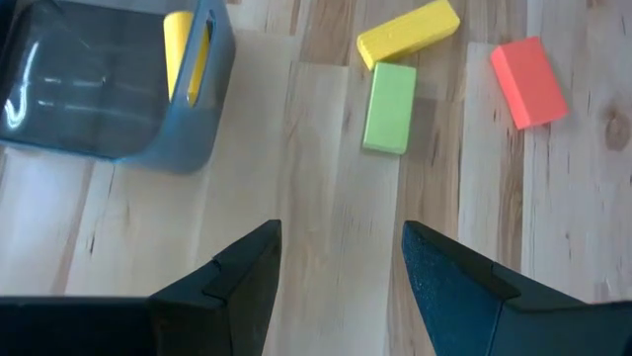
With the camera's rightward direction counted as positive, is the sideways correction the gripper needs to line up with the yellow bar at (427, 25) positive or negative?
positive
Stitching this image onto the left end of a panorama, would the yellow bar sit nearer the stitch line than the far edge?
yes
Always grabbing the rightmost remaining item in view, which of the green block at (389, 114) or the red block at (525, 74) gets picked second?
the green block
On a round trip from its current spot to the red block at (525, 74) and back, does the gripper's return leg head left in the camera view?
yes
